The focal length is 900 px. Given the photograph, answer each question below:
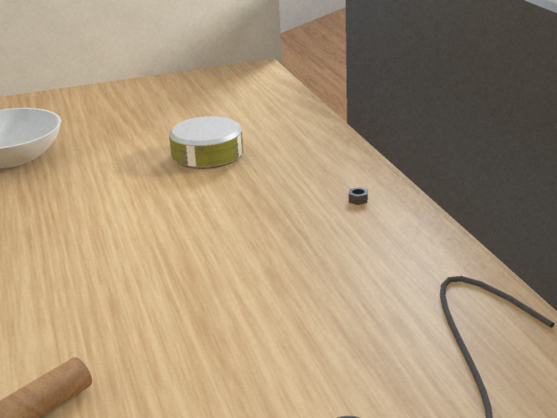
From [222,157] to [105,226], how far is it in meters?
0.175

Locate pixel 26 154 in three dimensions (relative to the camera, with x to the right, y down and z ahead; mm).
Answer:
(-289, -62, 1034)

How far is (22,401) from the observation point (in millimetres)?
627

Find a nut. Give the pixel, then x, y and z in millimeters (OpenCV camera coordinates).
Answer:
(358, 196), at (82, -13, 926)

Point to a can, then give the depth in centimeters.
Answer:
(205, 142), 101.5 centimeters

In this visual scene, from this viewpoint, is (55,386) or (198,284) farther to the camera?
(198,284)

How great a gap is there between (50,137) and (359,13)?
54.9 cm

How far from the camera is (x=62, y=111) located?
1.227 m

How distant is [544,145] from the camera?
0.947 m

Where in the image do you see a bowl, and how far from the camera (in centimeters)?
(4,134), 112.2 centimeters

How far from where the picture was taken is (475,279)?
78.0 centimetres

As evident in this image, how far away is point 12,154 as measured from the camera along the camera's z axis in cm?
102.3

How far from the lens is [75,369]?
65.8cm

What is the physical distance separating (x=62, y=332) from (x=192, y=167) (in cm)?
33.4

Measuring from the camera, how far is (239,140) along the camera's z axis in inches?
41.04

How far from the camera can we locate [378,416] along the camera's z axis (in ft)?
2.073

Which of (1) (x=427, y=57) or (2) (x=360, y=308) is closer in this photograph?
(2) (x=360, y=308)

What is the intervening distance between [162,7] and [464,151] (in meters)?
0.496

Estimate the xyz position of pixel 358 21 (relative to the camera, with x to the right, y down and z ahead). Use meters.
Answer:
(0.122, -0.287, 1.382)
